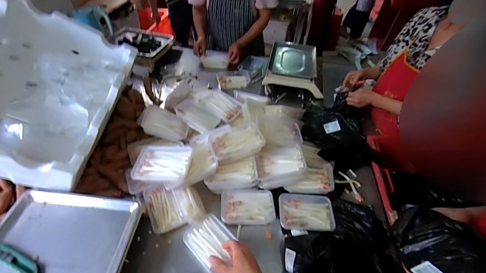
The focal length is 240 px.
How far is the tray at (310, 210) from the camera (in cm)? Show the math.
Endpoints: (279, 211), (333, 213)
Real span: about 17.1 cm
Span in pixels = sqrt((333 - 279)^2 + (213 - 211)^2) = 54 px
Distance from the camera = focal length * real span / span in pixels = 240 * 17.1 / 54 = 76.0 cm
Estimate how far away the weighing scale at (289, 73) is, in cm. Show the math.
Endpoints: (262, 81), (321, 81)
Real span: about 31.4 cm
Span in pixels = 321 - 262 = 59 px
Distance from the camera = focal length * real span / span in pixels = 240 * 31.4 / 59 = 127.7 cm
